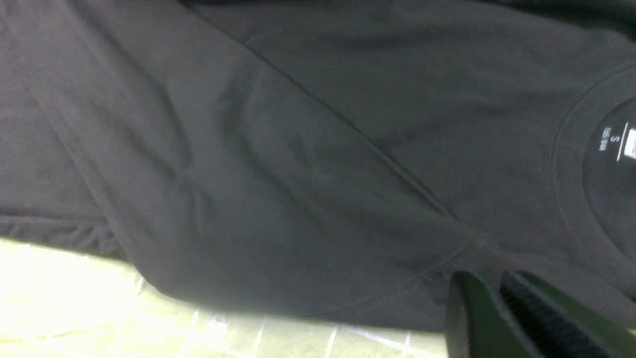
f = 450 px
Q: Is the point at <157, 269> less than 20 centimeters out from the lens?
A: nope
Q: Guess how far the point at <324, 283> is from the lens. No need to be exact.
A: The scene depth at the point at <324, 283> is 31 centimeters.
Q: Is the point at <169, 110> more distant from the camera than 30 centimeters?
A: yep
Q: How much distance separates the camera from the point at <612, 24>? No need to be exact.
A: From where the picture was taken, the point at <612, 24> is about 35 centimeters away.
